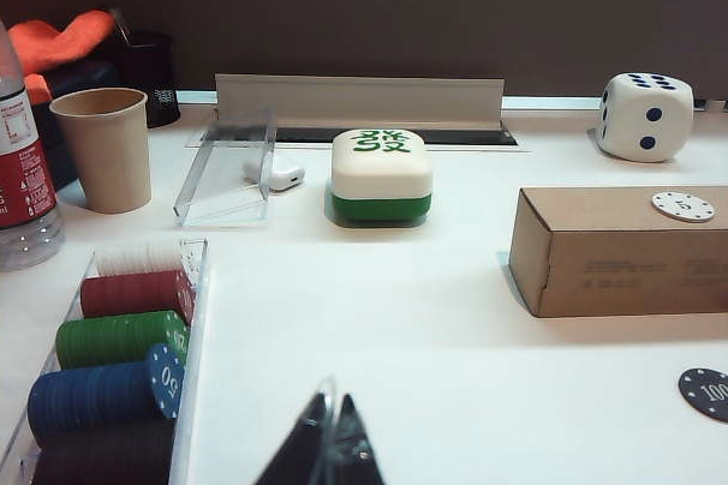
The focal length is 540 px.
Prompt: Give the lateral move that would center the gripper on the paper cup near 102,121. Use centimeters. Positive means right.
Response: -21.7

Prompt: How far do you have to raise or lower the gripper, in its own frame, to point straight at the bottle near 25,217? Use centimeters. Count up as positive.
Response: -12.1

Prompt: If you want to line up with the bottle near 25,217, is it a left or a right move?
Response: left

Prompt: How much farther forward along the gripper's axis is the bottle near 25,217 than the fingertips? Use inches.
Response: 10.5

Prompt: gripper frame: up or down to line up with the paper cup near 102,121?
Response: down

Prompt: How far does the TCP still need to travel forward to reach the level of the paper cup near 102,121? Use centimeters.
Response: 34.3

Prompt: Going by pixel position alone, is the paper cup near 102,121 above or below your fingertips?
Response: above

